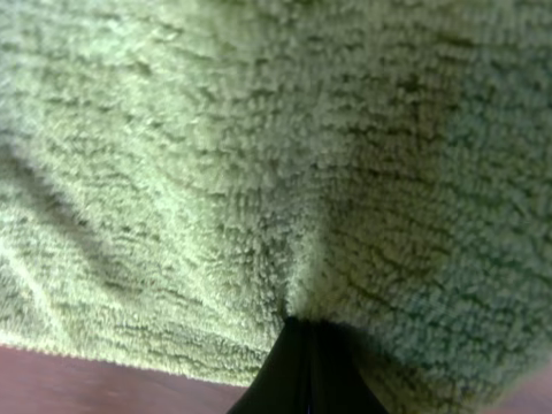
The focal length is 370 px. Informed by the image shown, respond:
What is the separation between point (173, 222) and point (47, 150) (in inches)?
1.36

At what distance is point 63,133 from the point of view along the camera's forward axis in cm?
9.2

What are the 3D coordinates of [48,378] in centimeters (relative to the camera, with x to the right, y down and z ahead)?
(-8.7, 6.6, 15.1)

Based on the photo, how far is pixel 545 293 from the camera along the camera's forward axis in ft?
0.245

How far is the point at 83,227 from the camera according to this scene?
0.342 ft

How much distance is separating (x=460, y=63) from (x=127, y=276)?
9.9 cm

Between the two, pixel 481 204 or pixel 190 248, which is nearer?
pixel 481 204

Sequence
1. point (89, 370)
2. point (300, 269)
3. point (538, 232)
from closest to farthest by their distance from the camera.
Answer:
point (538, 232), point (300, 269), point (89, 370)

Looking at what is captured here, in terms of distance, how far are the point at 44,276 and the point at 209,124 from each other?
7.3cm

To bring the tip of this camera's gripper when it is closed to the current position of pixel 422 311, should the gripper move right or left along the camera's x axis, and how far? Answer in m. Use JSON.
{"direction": "right", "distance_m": 0.026}

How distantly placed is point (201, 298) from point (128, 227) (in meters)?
0.027

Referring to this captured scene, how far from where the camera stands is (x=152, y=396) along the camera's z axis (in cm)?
14.5

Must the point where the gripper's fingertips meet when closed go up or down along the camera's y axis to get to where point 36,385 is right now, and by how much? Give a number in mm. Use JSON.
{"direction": "down", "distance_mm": 37}

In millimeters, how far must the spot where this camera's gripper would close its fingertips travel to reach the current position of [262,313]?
14

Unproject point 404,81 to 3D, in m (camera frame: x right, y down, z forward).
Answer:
(0.025, -0.025, 0.071)

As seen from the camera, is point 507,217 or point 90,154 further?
point 90,154

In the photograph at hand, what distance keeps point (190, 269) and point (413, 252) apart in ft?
0.188

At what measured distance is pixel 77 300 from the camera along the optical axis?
11.6 centimetres

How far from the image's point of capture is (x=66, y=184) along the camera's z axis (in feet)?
0.325

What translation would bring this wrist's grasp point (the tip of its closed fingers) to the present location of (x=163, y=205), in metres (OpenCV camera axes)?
(-0.035, -0.035, 0.001)

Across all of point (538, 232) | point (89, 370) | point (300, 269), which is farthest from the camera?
point (89, 370)

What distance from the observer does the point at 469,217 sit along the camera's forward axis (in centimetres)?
7.5

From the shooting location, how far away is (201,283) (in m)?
0.102

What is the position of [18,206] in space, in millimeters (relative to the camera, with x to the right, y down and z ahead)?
(-67, 0, 104)

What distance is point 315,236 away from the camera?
0.294ft

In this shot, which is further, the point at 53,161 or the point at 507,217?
the point at 53,161
